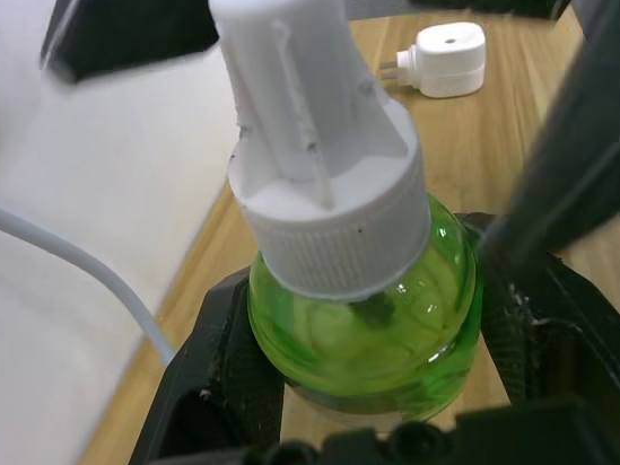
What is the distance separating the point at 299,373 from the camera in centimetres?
7.3

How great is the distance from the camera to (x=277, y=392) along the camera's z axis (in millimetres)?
83

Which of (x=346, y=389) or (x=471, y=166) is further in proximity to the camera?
(x=471, y=166)

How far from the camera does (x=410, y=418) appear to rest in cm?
8.0

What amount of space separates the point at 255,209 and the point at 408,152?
22 mm

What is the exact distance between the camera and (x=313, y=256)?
0.06 m

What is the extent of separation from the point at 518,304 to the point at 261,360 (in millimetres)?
44

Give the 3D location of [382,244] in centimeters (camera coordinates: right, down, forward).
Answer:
(1.0, 0.2, 6.1)

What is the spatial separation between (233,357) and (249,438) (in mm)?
13

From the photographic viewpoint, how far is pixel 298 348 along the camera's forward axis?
0.234ft

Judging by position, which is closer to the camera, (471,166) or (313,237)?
(313,237)

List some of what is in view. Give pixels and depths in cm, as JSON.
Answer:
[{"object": "white ribbed cap", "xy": [317, 176], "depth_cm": 5.8}]

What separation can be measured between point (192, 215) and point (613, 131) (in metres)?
0.28

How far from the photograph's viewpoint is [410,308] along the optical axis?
0.07 m

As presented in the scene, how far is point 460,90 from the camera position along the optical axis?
0.36 metres

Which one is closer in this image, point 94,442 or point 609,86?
point 609,86

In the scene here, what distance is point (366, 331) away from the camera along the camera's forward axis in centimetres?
6.8

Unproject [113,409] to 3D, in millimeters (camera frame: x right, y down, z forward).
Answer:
(-101, 91, 232)
